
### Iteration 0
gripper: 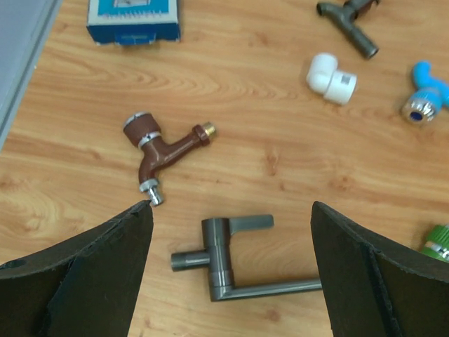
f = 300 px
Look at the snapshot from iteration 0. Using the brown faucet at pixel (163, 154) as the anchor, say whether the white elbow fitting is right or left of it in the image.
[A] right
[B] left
A

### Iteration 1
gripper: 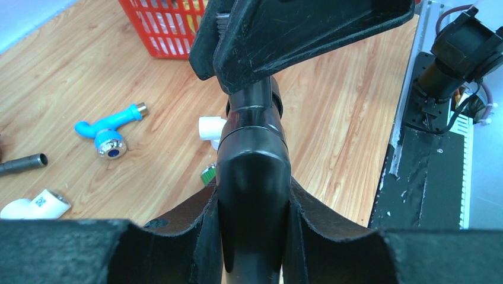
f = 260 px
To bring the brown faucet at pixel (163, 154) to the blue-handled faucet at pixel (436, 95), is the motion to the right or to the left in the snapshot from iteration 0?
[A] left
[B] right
B
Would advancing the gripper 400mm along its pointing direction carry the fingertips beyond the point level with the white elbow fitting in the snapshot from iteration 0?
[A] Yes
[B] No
A
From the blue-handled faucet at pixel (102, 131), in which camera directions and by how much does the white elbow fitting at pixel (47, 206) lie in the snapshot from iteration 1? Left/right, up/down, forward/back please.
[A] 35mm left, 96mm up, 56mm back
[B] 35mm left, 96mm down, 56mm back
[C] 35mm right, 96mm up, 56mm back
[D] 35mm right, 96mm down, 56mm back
B
